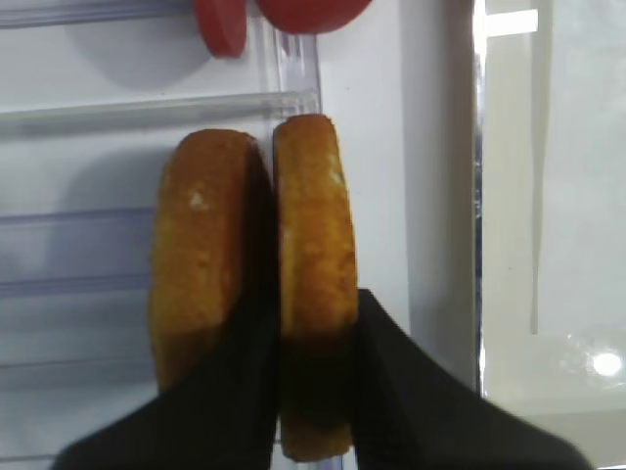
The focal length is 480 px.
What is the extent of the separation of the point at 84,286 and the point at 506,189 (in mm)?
181

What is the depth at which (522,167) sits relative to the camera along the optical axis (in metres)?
0.193

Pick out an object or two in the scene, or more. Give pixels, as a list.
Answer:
- clear plastic bin (117, 109)

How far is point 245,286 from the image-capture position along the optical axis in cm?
10.9

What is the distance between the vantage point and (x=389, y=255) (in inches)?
8.02

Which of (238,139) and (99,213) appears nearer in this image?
(238,139)

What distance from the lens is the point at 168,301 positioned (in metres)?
0.097

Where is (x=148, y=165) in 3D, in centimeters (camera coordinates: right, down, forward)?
(-6.8, -1.9, 19.6)

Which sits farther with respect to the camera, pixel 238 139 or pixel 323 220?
pixel 238 139

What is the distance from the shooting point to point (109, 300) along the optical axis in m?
0.208

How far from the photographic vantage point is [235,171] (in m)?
0.112

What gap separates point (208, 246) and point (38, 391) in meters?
0.171

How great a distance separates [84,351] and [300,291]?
159 mm

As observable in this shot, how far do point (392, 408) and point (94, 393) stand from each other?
19.3 cm

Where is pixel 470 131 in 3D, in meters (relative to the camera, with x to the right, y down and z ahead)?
(0.063, -0.032, 0.193)

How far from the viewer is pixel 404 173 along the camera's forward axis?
196 mm

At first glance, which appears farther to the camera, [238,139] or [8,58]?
[8,58]

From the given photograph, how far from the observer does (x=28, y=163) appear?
7.68 inches
